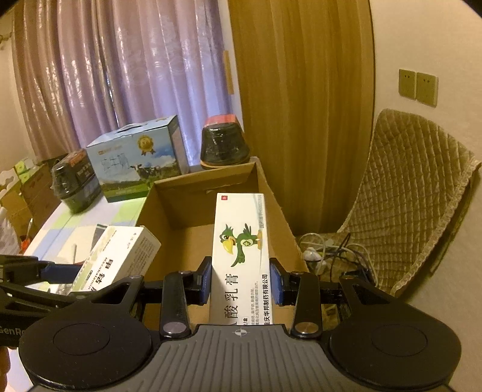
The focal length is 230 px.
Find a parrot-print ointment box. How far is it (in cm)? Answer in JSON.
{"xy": [240, 300], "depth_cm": 11.8}
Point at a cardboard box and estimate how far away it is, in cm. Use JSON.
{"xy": [178, 211], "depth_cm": 47.1}
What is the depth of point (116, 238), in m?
0.176
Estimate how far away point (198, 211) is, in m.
0.478
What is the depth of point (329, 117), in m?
0.709
